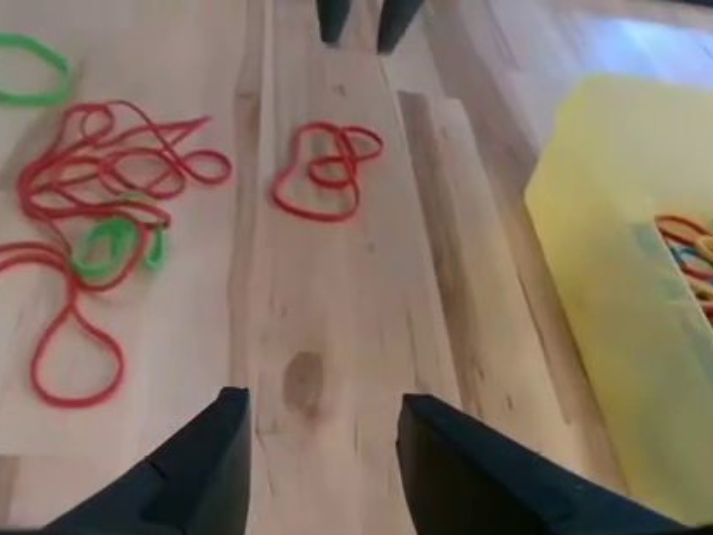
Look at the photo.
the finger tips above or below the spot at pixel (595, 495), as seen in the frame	Above.
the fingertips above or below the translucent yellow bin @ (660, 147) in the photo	Below.
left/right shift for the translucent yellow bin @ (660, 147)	19.7 centimeters right.
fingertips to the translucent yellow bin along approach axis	21.9 centimeters.
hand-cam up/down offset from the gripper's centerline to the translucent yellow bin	3.3 centimeters up.
